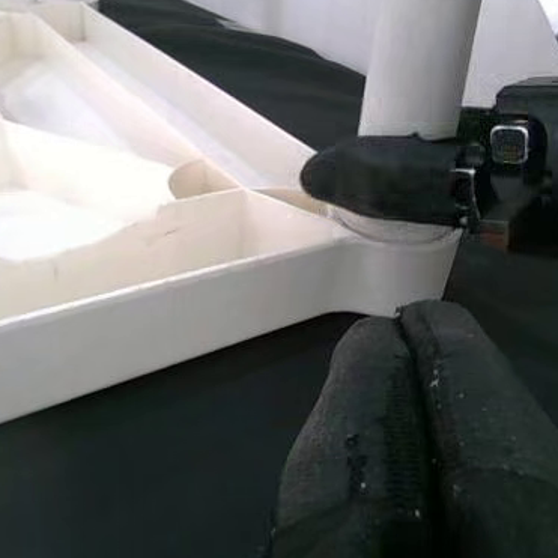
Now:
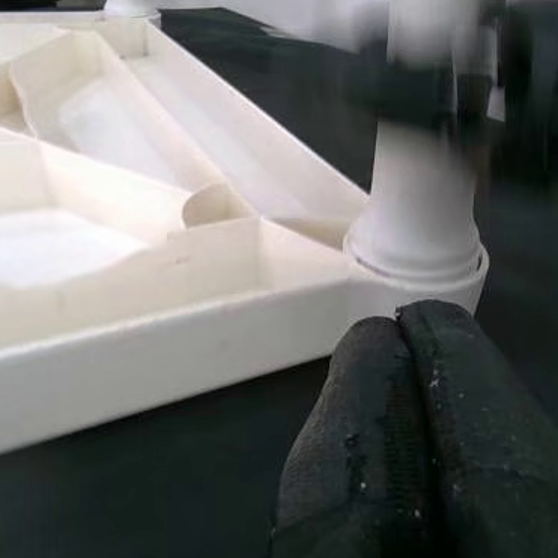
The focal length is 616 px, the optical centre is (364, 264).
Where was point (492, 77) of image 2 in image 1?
moved
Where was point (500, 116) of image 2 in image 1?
moved
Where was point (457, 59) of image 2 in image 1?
moved
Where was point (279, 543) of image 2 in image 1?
on the gripper
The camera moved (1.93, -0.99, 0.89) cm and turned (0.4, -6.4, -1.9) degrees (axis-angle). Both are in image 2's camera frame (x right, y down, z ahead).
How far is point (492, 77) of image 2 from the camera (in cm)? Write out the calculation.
Match in image 1: it moved, so can't triangulate
Estimated depth ≈ 16.5 cm
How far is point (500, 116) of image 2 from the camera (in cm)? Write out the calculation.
Match in image 1: it moved, so can't triangulate
Estimated depth ≈ 16.8 cm
